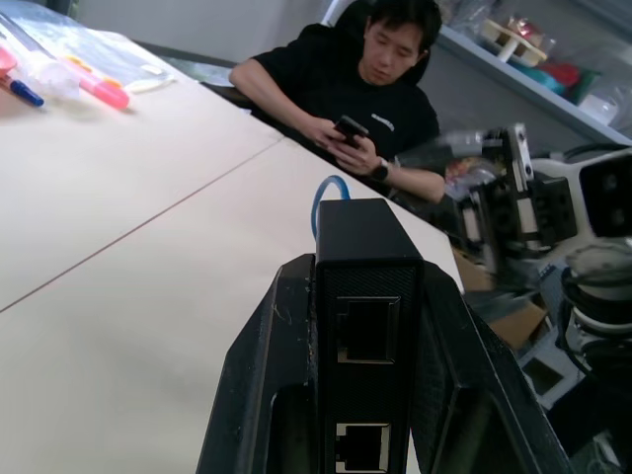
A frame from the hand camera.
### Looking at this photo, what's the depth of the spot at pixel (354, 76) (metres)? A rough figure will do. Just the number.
1.08

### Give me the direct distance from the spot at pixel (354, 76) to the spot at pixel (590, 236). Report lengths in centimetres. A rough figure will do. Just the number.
98

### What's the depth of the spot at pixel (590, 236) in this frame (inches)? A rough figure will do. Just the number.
8

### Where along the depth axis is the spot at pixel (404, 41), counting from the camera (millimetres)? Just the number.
1005

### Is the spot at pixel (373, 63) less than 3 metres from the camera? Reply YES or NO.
YES

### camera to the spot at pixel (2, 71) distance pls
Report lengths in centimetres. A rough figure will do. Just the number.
34

